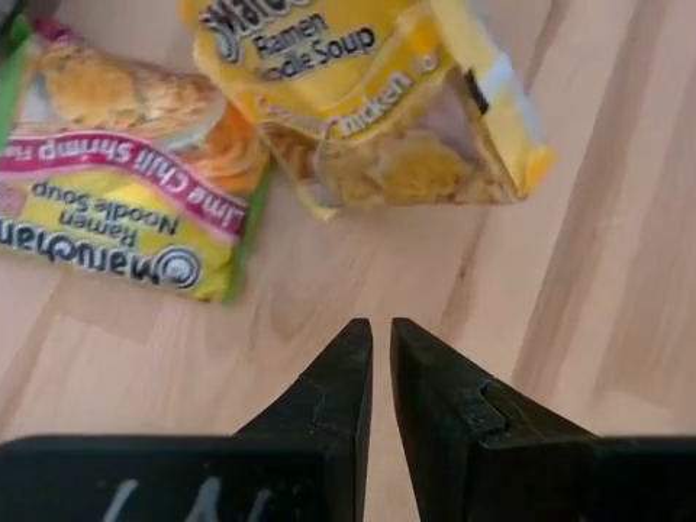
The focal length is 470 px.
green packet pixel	[112, 196]
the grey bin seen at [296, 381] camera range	Not in view.
